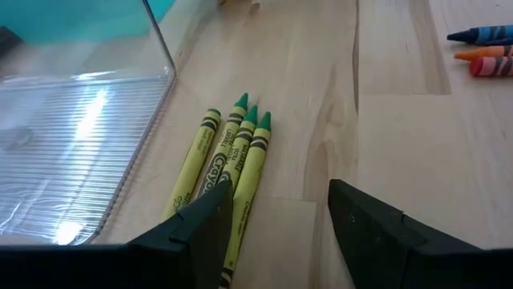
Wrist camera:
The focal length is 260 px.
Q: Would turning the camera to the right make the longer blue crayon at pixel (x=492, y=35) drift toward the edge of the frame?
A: no
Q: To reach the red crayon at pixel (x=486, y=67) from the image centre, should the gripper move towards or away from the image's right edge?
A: towards
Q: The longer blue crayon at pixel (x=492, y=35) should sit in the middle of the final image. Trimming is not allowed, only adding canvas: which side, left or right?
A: right
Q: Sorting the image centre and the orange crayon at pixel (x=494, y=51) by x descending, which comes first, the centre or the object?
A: the object
